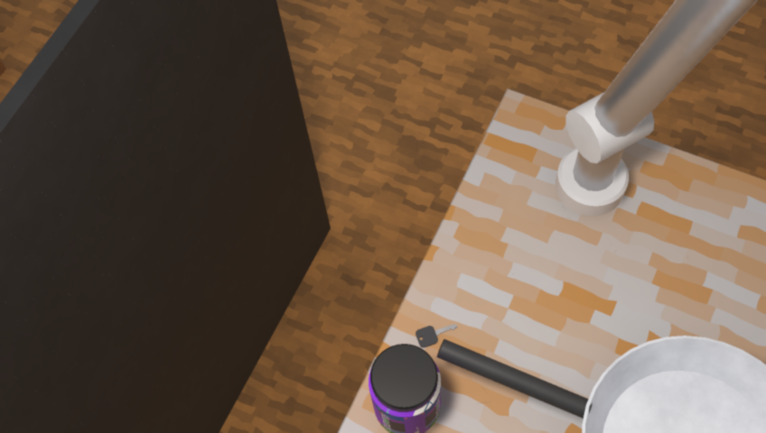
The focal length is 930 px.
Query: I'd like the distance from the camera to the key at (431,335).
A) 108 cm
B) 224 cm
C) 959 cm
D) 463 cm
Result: A
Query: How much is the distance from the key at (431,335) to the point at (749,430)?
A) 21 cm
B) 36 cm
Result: B
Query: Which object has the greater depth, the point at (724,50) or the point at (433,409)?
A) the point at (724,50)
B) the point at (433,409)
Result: A
